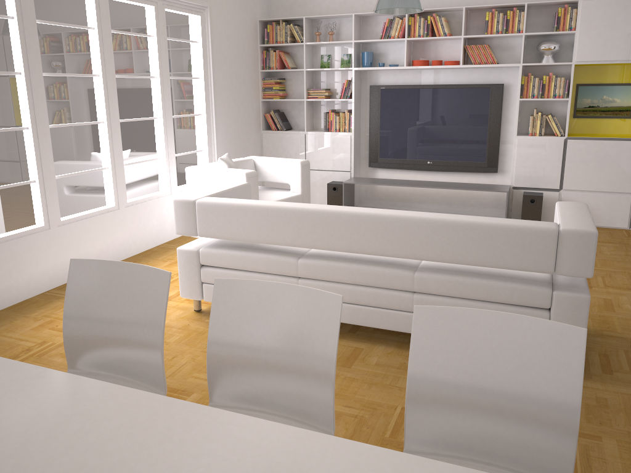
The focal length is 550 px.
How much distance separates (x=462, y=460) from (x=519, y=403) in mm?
265

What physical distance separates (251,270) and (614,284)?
2.97 metres

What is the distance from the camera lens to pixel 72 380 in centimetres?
164

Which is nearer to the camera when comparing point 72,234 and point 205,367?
point 205,367

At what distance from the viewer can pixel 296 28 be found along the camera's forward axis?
716 cm

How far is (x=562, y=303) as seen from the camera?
9.62ft

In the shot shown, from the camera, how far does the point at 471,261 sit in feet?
10.0

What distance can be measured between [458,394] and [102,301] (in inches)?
53.2

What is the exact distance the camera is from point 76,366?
7.13ft

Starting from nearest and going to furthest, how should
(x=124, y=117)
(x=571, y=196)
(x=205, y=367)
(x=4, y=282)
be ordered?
(x=205, y=367), (x=4, y=282), (x=124, y=117), (x=571, y=196)

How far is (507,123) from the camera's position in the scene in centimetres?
666

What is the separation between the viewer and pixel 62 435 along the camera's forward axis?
138 cm

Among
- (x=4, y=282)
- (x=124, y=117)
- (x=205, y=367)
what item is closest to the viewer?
(x=205, y=367)

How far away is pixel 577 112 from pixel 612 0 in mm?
1213

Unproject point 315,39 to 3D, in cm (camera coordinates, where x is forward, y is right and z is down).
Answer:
(732, 0, -249)

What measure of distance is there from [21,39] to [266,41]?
3.78m

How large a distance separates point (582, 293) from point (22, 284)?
3.90 metres

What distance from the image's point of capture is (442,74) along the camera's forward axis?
682cm

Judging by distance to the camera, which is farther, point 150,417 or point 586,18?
point 586,18

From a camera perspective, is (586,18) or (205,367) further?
(586,18)

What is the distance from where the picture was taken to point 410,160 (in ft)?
23.4

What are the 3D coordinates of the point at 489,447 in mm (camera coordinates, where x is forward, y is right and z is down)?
(1609, 513, 655)

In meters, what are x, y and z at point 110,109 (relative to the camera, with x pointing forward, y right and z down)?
(4.92, -1.84, -1.04)
